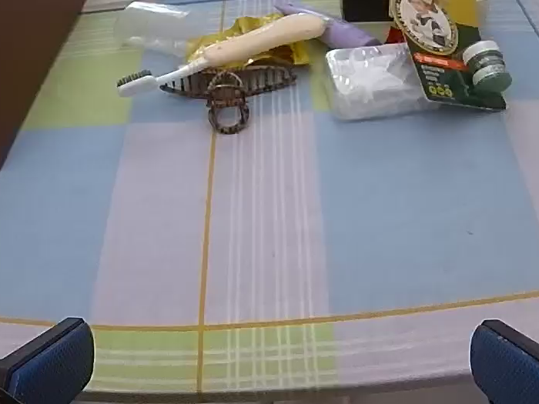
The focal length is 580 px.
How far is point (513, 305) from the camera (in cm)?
32.6
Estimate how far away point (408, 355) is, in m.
0.311
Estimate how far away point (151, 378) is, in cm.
30.7
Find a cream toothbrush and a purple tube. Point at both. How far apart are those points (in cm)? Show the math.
Cream toothbrush: at (286, 30), depth: about 45.1 cm
Purple tube: at (342, 34), depth: about 45.7 cm
Difference across the image: about 4.6 cm
Depth difference = 45.7 - 45.1 = 0.6 cm
Straight-line distance = sqrt(difference across the image^2 + depth difference^2) = sqrt(4.6^2 + 0.6^2) = 4.6 cm
